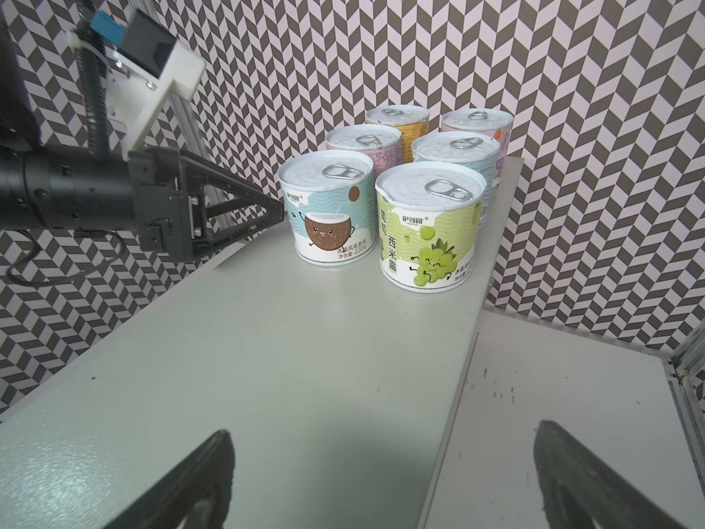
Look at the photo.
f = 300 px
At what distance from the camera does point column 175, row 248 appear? 22.3 cm.
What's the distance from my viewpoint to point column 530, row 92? 43.6 cm.
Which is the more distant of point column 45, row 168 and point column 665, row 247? Point column 665, row 247.
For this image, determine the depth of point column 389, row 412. 14.4 cm.
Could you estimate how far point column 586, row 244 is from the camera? 50.2 cm.
